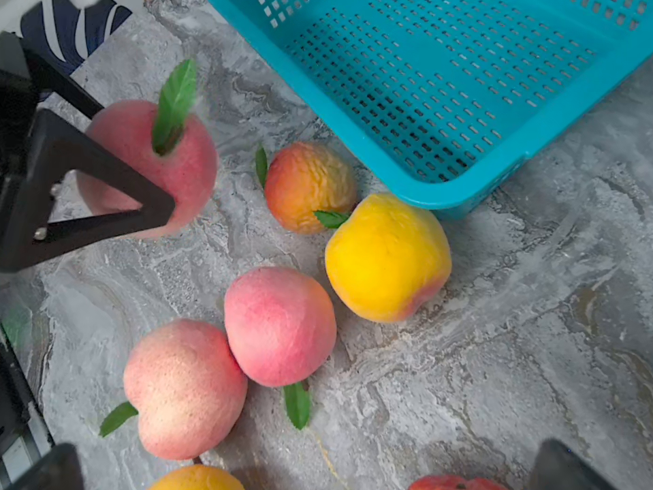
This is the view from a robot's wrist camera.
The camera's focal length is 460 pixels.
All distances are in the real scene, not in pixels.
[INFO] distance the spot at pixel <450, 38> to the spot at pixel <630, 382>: 29.2 cm
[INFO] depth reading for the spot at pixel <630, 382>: 28.0 cm
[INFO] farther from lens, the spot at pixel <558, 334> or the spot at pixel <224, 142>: The spot at pixel <224, 142>
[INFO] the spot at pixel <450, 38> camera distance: 41.3 cm
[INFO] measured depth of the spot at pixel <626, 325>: 29.1 cm
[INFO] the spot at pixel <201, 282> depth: 39.8 cm
